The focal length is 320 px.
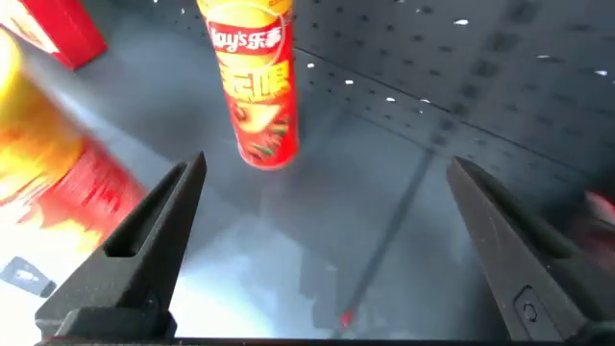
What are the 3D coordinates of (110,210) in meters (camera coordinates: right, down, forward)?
(-0.124, 0.024, 0.195)

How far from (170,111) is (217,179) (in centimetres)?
12.8

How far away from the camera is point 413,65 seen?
10.86 inches

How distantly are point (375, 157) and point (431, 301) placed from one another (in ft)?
0.500

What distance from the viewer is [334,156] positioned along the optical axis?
1.132 ft

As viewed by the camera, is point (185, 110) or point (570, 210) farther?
point (185, 110)

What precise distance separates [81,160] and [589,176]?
1.201ft

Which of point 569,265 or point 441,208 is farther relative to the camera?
point 441,208

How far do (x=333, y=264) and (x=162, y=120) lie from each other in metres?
0.271

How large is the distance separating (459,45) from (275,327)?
27.1cm

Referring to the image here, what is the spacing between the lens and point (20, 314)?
0.880 feet

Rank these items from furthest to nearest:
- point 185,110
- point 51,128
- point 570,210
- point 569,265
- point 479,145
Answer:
point 185,110 > point 479,145 > point 570,210 > point 51,128 > point 569,265

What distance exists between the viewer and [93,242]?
0.654 feet

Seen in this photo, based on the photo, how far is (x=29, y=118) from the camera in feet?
0.426

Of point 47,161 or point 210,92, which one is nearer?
point 47,161

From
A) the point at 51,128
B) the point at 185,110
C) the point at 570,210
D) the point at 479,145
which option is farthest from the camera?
the point at 185,110

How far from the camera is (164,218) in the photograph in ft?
0.276

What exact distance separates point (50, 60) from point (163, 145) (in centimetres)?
25.9

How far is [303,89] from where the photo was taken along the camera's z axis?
1.259ft

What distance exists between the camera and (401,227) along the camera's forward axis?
30.4 centimetres

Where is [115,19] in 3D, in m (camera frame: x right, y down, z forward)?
(-0.304, -0.241, 0.488)

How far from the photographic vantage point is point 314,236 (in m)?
0.299

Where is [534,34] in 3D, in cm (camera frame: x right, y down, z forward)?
(15.4, -9.4, 21.1)
